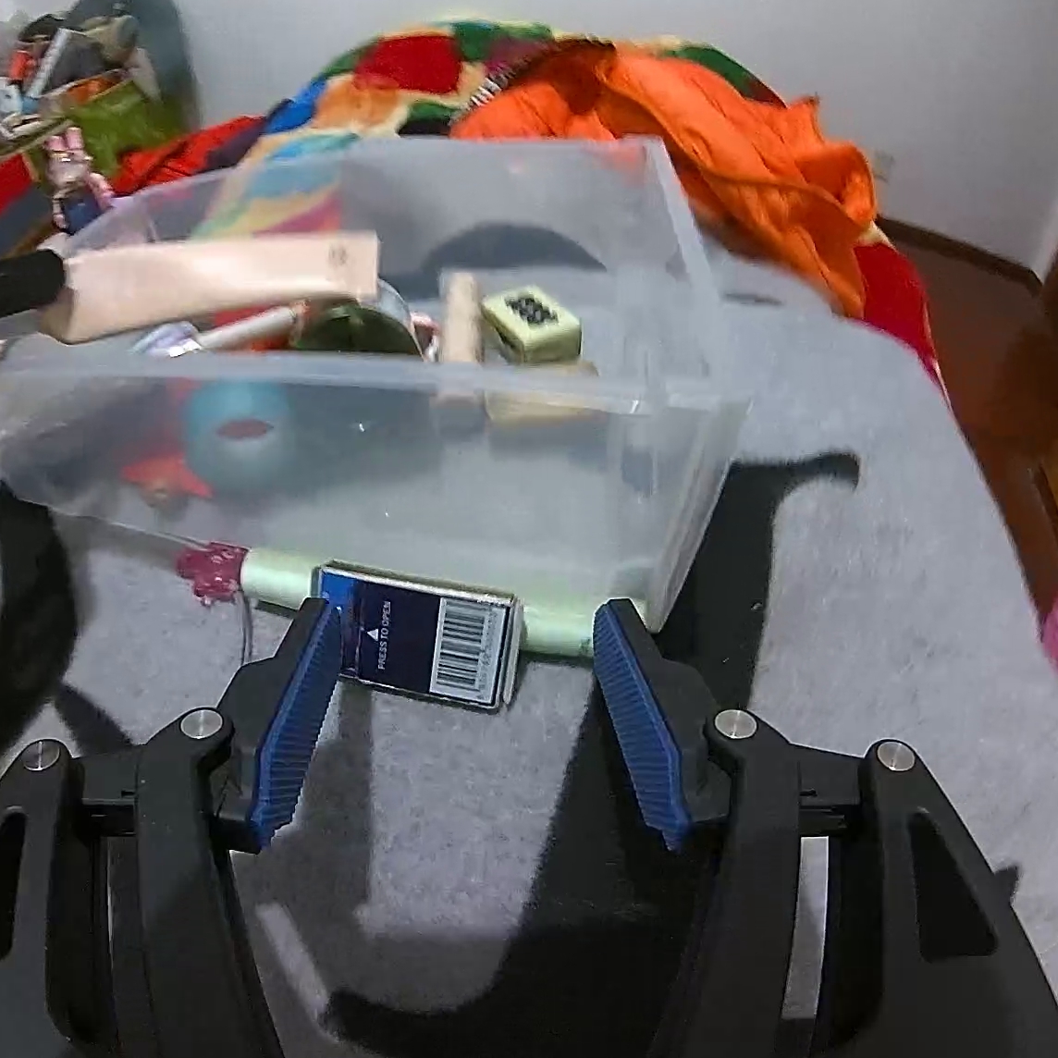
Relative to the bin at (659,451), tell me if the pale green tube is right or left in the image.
left
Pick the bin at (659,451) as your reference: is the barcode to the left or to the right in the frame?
left
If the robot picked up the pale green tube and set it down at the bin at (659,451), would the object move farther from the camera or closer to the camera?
closer
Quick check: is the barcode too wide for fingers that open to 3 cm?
No.
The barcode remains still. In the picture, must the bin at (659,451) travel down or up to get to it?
down
